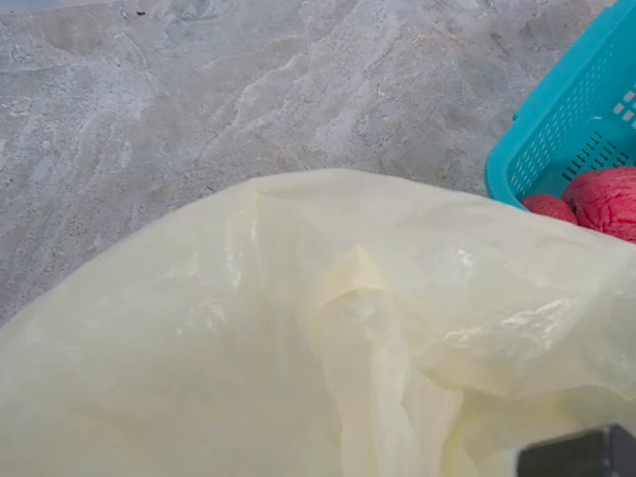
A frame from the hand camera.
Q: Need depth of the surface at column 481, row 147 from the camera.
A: 41.9 centimeters
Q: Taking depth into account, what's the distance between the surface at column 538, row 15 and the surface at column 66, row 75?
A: 43.6 centimeters
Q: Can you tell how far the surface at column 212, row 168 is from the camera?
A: 39.1 centimeters
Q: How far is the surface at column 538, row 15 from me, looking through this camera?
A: 49.0 centimeters
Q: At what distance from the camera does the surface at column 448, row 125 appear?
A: 42.5 centimeters
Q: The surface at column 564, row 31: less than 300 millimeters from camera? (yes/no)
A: no
